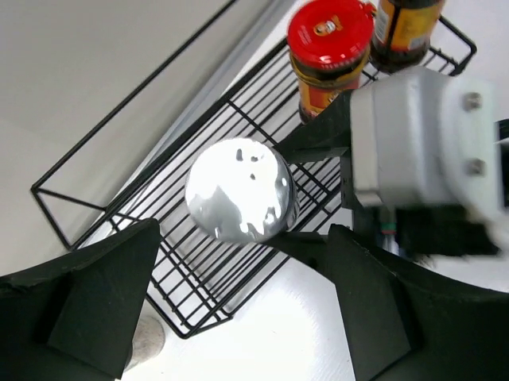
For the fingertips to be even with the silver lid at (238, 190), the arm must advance 0.8 inches.
